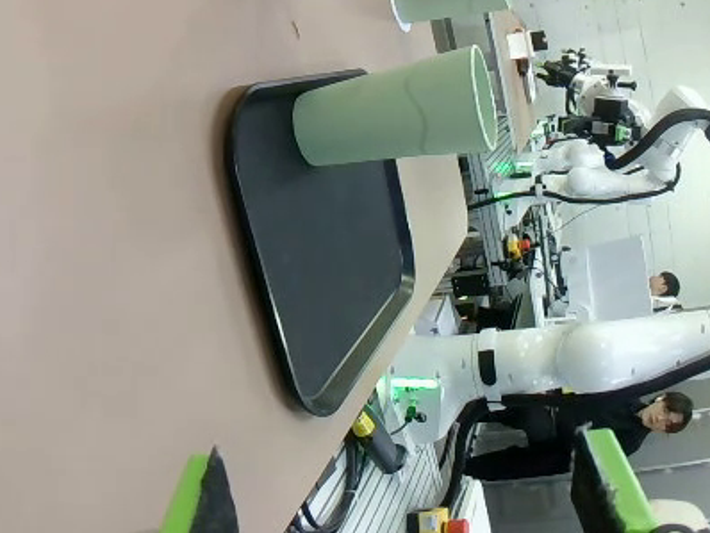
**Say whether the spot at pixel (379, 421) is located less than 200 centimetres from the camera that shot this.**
Yes

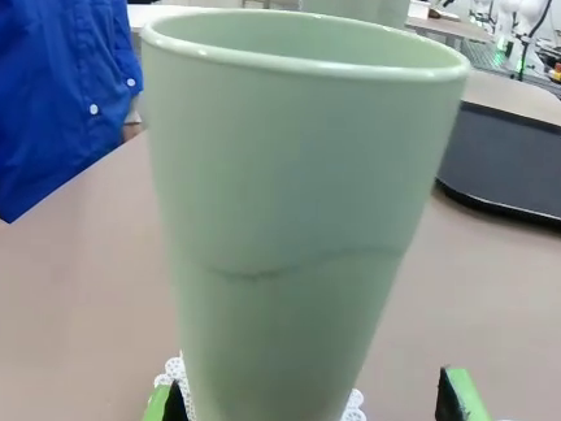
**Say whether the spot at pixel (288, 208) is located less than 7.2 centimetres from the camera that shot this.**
No

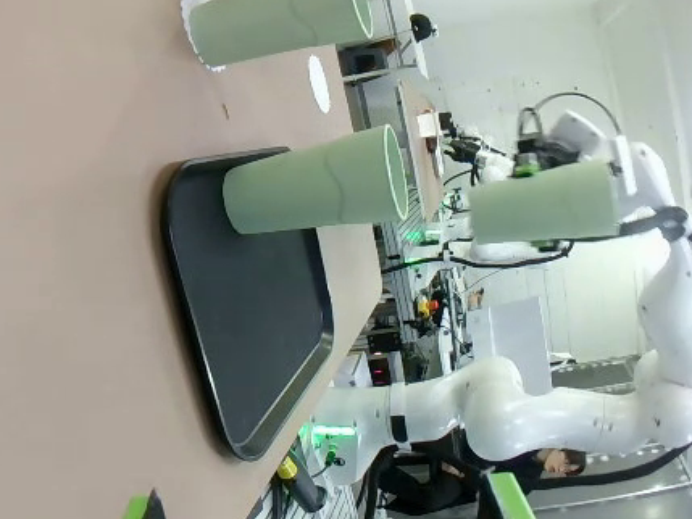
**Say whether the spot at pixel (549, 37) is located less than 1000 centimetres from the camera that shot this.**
Yes

